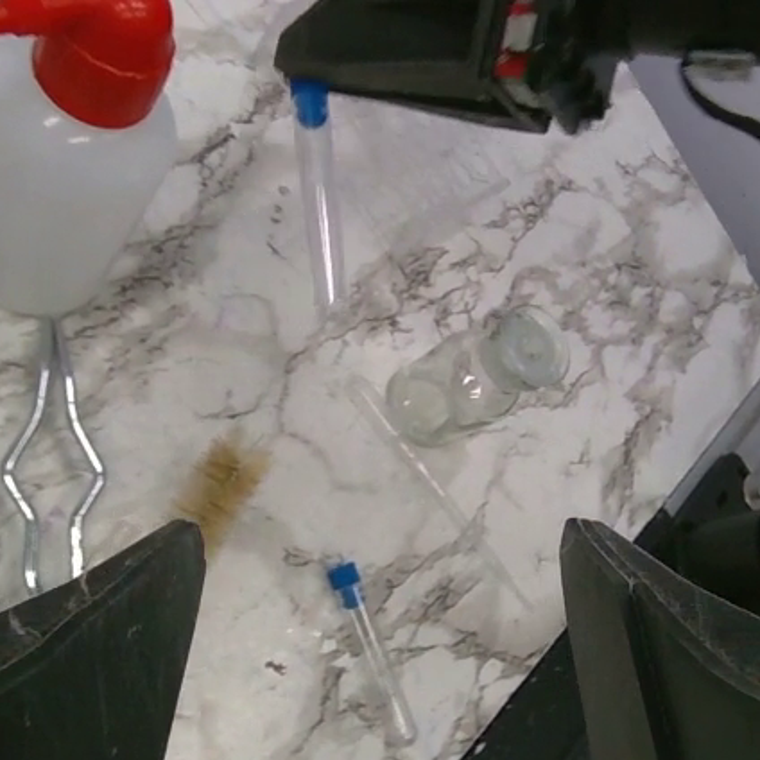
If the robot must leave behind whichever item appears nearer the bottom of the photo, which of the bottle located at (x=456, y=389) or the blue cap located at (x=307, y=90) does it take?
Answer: the blue cap
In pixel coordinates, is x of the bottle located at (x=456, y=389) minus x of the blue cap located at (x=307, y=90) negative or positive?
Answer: positive
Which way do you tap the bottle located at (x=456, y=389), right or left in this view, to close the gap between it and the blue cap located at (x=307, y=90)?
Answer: left
